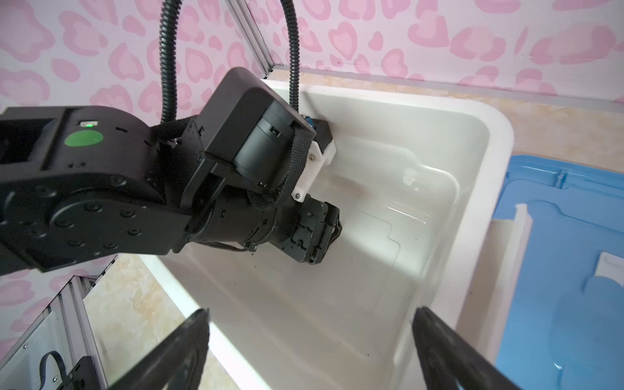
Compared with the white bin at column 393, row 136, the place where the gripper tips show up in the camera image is lower.
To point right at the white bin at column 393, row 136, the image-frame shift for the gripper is up.
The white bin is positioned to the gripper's right.
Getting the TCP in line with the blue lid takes 0.237 metres right and 0.121 metres down.
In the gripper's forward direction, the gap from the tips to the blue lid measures 0.059 metres.
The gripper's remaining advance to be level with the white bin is 0.158 metres.
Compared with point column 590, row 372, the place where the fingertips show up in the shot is higher.
